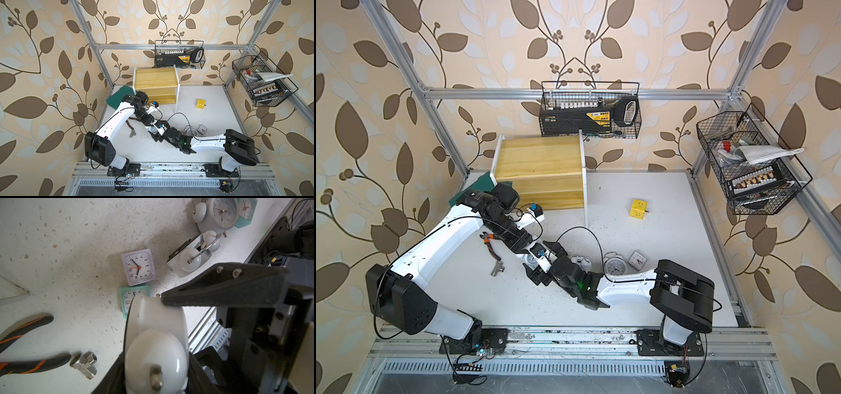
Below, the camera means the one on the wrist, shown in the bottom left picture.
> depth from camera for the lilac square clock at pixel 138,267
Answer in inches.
8.6 inches
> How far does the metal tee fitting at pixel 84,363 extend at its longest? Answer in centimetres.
5.5 centimetres
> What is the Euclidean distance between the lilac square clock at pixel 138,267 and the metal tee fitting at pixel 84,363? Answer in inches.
8.3 inches
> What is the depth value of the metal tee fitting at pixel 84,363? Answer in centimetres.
21.9 centimetres
